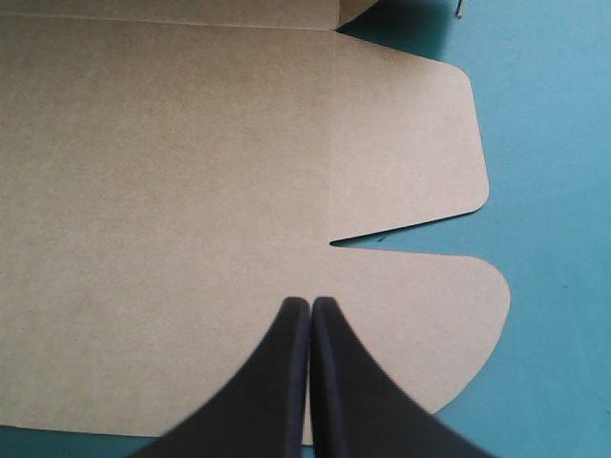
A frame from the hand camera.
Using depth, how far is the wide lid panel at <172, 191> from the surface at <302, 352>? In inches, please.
8in
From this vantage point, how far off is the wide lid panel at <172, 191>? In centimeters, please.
28cm
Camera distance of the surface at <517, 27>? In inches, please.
14in
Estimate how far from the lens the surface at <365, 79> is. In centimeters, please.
33cm
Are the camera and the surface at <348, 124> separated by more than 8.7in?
yes
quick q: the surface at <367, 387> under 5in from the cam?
yes
